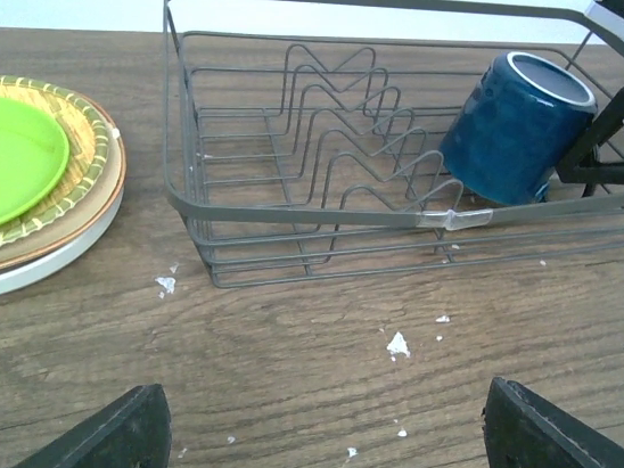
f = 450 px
**Check which of the dish rack at (297, 212) and the tilted dark blue mug at (517, 126) is farther from the camera.
(A) the dish rack
(B) the tilted dark blue mug**
B

**Need depth of the point at (388, 125) from the camera.
(A) 43.2 centimeters
(B) 9.7 centimeters
(C) 20.4 centimeters**
A

**Has the point at (394, 330) got more than 69 centimeters of space between it and the camera?
(A) No
(B) Yes**
A

**the depth at the point at (319, 34)?
(A) 38.0 centimeters
(B) 89.5 centimeters
(C) 58.3 centimeters
(D) 137.3 centimeters**
C

